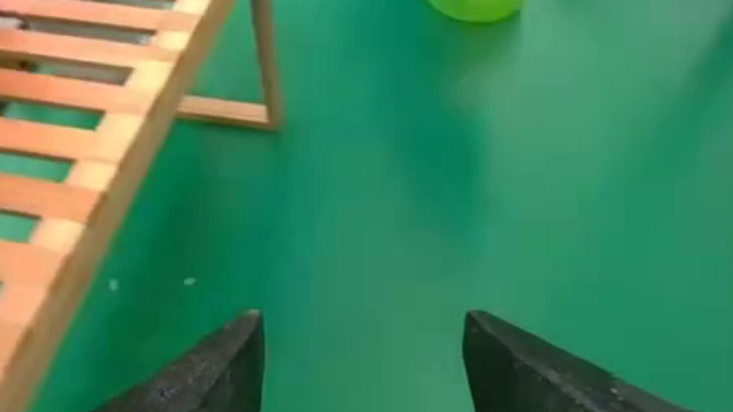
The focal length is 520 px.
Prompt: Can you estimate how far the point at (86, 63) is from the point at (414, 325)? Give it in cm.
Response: 23.6

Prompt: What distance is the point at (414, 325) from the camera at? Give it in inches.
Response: 13.2

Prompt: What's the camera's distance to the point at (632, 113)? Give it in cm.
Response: 45.9

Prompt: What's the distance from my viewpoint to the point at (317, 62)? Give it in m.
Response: 0.485

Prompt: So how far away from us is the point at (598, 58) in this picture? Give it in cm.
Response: 49.8

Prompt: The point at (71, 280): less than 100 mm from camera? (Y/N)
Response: N

